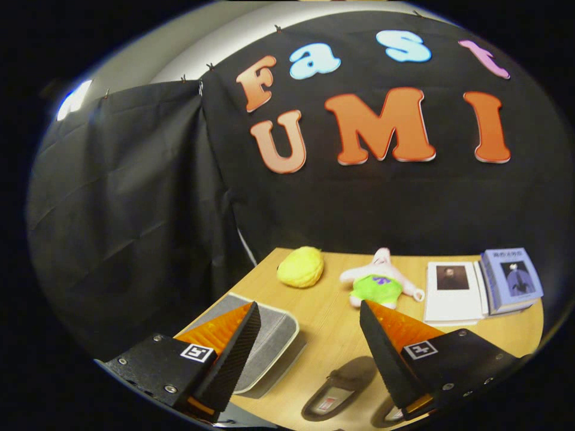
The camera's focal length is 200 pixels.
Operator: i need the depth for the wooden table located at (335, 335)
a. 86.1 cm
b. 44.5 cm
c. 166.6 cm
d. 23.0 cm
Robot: b
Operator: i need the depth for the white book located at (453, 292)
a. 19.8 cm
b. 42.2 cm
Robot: b
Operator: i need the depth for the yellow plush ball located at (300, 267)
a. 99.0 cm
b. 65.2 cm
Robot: b
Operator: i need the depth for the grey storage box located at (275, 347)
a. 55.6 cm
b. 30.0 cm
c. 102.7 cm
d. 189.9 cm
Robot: b
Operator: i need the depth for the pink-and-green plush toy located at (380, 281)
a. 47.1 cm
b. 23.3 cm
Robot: a
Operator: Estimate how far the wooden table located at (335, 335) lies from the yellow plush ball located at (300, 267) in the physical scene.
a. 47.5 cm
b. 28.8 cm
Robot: b
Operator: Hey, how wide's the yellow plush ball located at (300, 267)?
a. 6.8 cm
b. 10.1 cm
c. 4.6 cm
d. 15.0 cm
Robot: d
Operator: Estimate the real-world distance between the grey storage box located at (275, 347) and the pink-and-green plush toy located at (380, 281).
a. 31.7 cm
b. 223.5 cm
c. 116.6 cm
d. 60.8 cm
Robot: a
